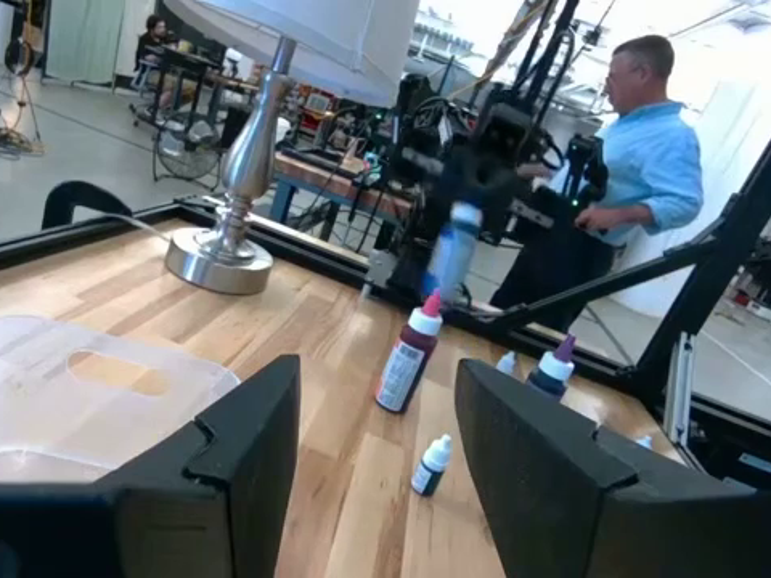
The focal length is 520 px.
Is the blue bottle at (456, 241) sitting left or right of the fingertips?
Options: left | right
right
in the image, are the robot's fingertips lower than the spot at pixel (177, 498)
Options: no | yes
no
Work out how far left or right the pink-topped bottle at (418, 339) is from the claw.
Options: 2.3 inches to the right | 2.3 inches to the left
2.3 inches to the right
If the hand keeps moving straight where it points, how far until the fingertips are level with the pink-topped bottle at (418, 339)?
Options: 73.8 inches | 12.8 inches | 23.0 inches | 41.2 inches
12.8 inches
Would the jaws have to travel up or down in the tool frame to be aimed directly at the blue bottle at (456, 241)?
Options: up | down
down
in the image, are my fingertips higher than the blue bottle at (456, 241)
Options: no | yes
no
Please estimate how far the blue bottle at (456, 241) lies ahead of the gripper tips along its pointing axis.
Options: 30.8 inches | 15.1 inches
15.1 inches
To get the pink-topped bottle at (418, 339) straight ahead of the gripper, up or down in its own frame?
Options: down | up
down
